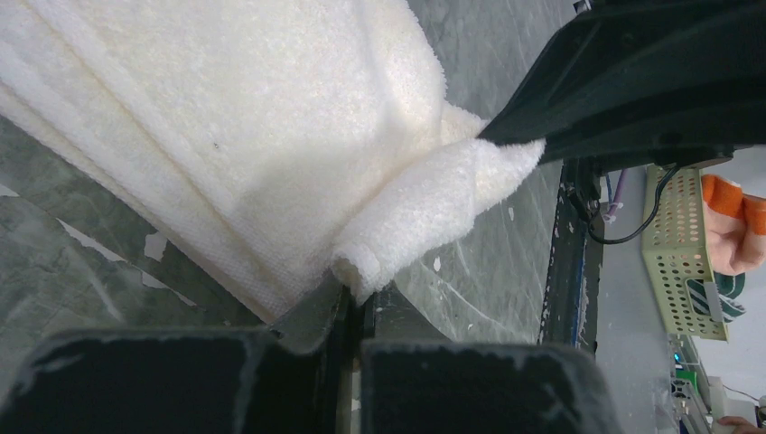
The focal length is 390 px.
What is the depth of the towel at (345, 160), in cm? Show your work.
Actual size: about 17.3 cm
Edges: (68, 160), (537, 160)
Apparent size = 537 - 68 = 469 px
Depth = focal length * actual size / apparent size = 390 * 17.3 / 469 = 14.4 cm
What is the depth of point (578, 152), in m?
0.177
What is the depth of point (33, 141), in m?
0.099
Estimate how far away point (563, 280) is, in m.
0.349
